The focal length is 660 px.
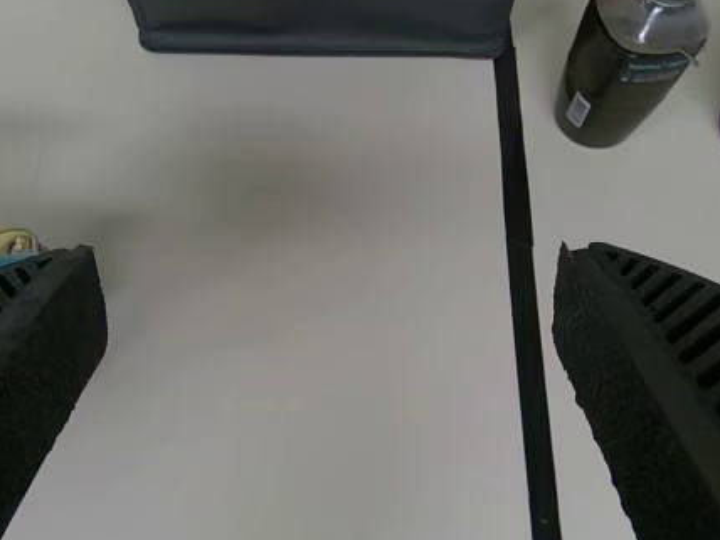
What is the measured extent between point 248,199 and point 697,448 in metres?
0.438

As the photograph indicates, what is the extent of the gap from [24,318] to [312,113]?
0.440 metres

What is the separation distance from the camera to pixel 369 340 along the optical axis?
447 millimetres

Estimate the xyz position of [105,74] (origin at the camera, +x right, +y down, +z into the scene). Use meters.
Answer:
(-0.206, -0.158, 0.526)

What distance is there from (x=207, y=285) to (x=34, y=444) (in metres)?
0.375

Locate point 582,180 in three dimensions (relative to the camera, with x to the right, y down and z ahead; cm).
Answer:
(16.8, -6.7, 48.9)

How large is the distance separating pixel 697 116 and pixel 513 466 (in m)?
0.312

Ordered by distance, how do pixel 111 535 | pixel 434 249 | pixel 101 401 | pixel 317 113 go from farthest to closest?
pixel 317 113, pixel 434 249, pixel 101 401, pixel 111 535

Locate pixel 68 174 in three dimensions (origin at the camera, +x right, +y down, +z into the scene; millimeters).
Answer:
(-218, -72, 494)

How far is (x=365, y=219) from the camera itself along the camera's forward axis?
1.571ft

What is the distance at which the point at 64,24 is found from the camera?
21.43 inches

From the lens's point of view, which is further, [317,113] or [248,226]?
[317,113]

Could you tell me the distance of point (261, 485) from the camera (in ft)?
1.364

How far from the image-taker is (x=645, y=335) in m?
0.087

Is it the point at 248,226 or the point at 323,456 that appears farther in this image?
the point at 248,226

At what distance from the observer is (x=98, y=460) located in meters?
0.422

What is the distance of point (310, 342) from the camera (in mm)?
447

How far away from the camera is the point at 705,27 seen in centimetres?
38.5

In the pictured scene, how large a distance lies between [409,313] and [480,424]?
0.085 m

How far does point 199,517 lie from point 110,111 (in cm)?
30.8

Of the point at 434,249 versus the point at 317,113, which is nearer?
the point at 434,249

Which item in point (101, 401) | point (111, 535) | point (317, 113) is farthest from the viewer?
point (317, 113)

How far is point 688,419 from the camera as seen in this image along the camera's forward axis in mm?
74
